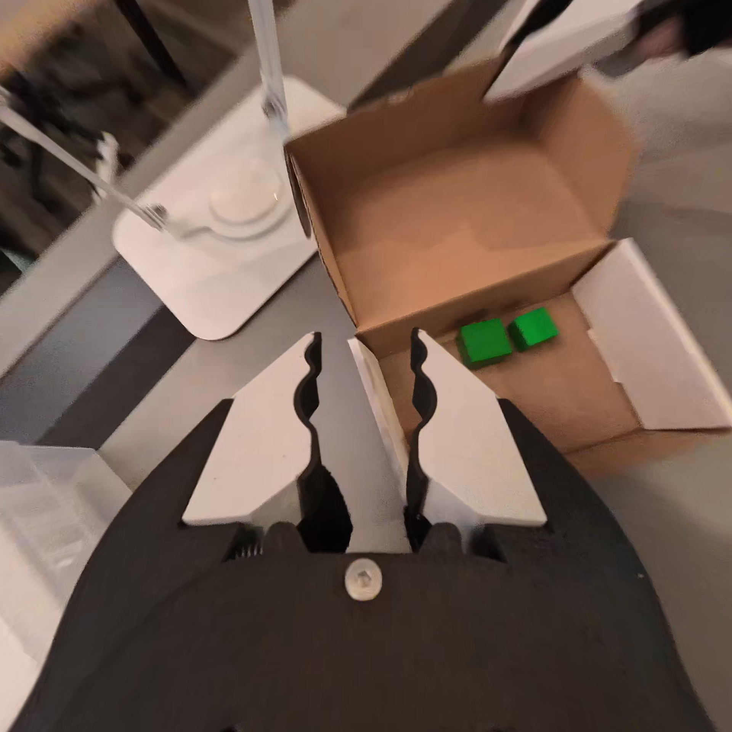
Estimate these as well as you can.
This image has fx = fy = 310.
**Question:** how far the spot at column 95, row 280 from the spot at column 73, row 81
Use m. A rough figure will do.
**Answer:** approximately 2.16 meters

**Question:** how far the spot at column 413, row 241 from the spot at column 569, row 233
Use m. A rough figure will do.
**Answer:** approximately 0.09 meters

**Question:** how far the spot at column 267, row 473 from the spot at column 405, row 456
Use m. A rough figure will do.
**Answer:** approximately 0.12 meters

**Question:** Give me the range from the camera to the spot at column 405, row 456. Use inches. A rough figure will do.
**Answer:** approximately 7 inches

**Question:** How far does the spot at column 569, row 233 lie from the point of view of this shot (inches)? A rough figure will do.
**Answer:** approximately 7 inches

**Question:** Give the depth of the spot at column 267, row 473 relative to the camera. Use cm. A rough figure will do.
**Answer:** approximately 7 centimeters

